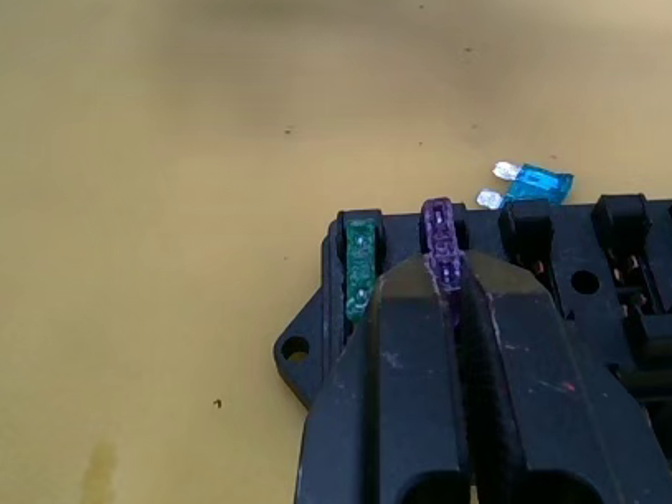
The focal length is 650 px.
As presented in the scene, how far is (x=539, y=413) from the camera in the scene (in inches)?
2.43

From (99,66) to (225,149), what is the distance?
5.4cm

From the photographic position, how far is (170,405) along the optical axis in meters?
0.14

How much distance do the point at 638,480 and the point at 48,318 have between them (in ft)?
0.43

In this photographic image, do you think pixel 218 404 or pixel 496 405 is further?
pixel 218 404

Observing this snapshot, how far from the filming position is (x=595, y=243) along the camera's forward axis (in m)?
0.13

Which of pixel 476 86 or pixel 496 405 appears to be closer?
pixel 496 405

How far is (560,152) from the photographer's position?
17.2cm

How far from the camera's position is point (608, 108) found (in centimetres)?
18.0

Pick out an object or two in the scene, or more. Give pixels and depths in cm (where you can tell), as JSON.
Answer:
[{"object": "purple fuse", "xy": [440, 248]}, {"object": "seated green fuse", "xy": [359, 275], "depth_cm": 12.4}]

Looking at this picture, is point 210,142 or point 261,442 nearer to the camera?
point 261,442

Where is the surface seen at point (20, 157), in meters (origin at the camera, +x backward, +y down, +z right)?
(-0.179, -0.025, -0.084)

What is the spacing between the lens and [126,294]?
0.15 metres

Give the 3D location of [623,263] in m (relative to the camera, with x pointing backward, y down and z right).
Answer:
(-0.131, 0.002, 0.060)

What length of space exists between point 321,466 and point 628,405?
3.1 centimetres

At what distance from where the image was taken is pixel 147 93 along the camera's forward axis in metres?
0.19

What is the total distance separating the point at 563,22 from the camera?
200 mm
